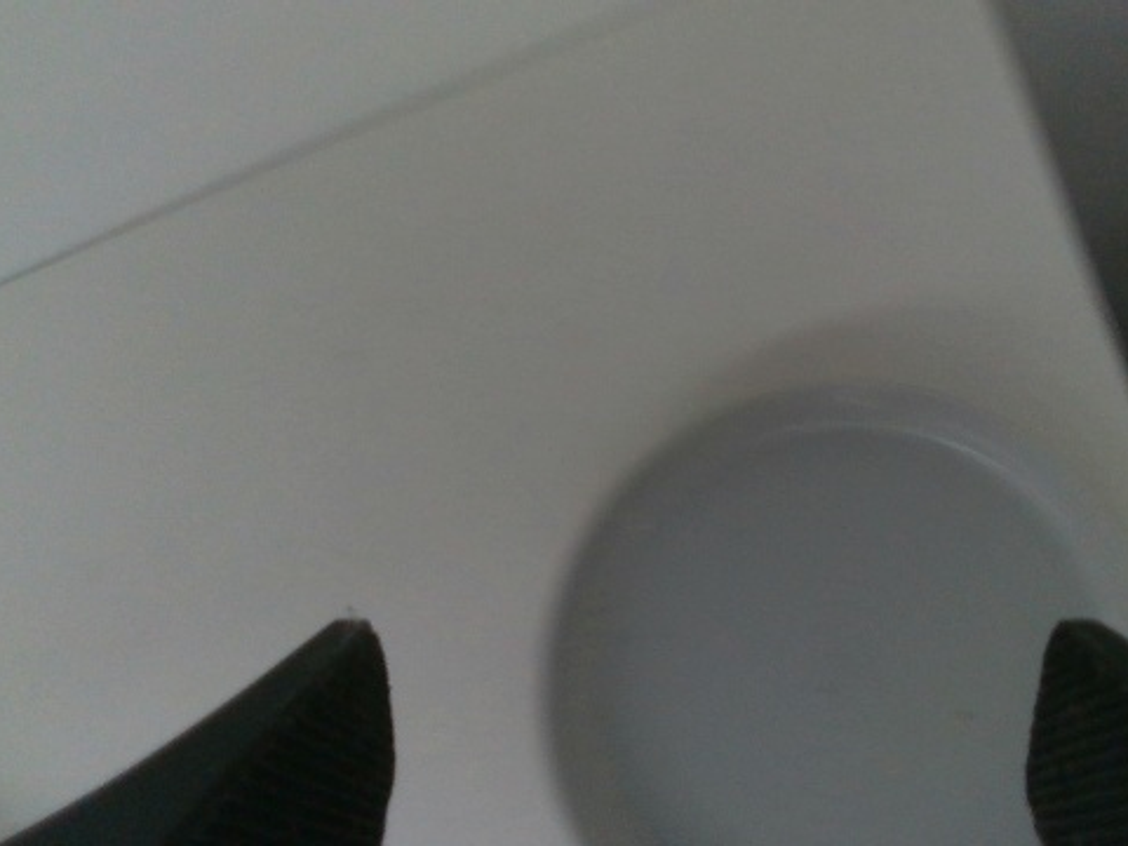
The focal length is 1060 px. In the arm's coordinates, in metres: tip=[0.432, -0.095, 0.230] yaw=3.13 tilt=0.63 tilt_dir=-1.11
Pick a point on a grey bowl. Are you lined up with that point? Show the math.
Grey bowl: pixel (828, 626)
Where the gripper would land if lowered vertically: (904, 660)
Gap right in the picture ≈ -0.023 m
Gap up in the picture ≈ 0.010 m
Picture right, in the arm's axes = (cos(yaw), sin(yaw)) = (cos(3.13), sin(3.13)) = (-1.000, 0.012)
Picture up, in the arm's axes = (-sin(yaw), cos(yaw)) = (-0.012, -1.000)
Move = gap right × picture right + gap up × picture up = -0.023 × (-1.000, 0.012) + 0.010 × (-0.012, -1.000) = (0.023, -0.010) m
Target = tip + move = (0.432, -0.095) + (0.023, -0.010) = (0.455, -0.105) m
Length of the move = √(0.023² + (-0.010)²) = 0.025 m
Lined up (within 0.02 m)? 0.025 ≥ 0.02, so no
